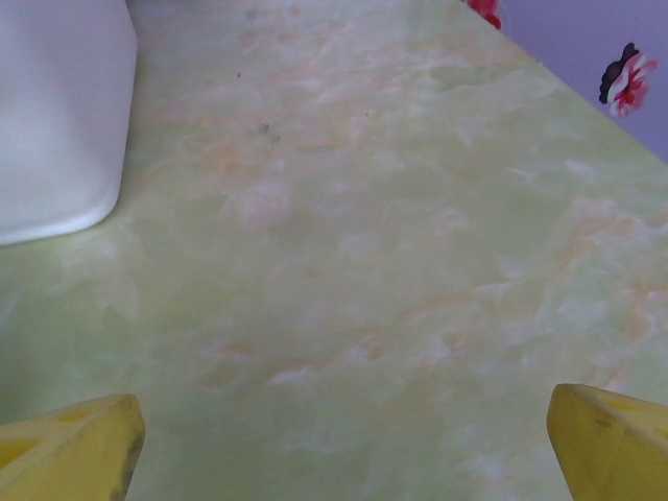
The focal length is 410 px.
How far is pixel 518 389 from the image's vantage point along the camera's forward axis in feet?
0.453

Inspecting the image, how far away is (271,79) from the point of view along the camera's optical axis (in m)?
0.262

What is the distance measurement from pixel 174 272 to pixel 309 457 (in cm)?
9.2

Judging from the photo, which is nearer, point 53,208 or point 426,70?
point 53,208

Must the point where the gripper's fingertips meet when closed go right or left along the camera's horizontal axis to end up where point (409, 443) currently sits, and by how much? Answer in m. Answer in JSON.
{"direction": "right", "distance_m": 0.021}

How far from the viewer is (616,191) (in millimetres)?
195

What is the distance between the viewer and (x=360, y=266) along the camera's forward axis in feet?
0.560

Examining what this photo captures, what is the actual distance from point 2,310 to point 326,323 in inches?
5.08

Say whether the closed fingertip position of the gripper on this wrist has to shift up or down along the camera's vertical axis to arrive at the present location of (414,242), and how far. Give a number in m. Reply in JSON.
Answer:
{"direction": "up", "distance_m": 0.040}

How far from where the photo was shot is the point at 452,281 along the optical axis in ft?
0.543

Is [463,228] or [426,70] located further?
[426,70]

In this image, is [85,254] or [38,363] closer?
[38,363]

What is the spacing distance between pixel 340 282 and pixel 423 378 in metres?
0.049

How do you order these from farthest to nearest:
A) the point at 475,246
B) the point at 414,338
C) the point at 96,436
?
the point at 475,246
the point at 414,338
the point at 96,436

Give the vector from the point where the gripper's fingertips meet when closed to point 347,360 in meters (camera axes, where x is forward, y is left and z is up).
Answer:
(0.052, -0.002, -0.003)

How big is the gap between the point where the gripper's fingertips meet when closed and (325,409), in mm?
46

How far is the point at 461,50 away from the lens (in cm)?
28.3

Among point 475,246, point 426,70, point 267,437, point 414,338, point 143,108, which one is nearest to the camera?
point 267,437

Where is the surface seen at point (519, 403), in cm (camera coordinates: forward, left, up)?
(13.5, -6.1, -5.1)

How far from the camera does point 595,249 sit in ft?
0.570

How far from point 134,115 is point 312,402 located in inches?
7.93

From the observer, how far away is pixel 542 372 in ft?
0.464

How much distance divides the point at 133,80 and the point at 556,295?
0.262m

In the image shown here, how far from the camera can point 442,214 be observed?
188 mm

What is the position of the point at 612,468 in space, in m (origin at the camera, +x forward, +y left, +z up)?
(0.073, -0.050, -0.040)

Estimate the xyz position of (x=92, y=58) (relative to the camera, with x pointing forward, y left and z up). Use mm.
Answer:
(183, 111, 87)
